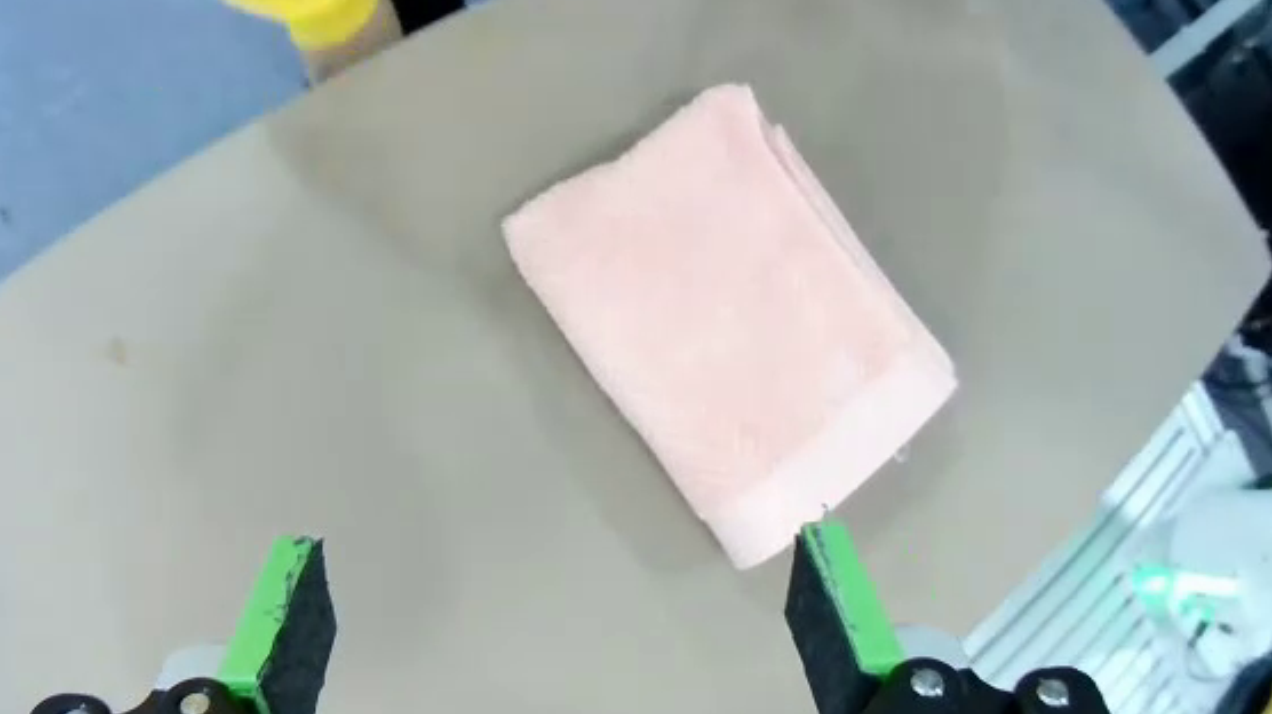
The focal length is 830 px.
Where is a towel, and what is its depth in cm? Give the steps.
Location: (733, 312)
Endpoints: (619, 159), (858, 486)
Size in the image = √((858 - 619)² + (486 - 159)²) = 405 px
True size ≈ 24.8 cm
Depth = focal length × true size / size in the image = 830 × 24.8 / 405 = 50.8 cm
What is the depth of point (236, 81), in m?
1.526
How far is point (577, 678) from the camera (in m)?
0.489
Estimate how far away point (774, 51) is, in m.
0.624
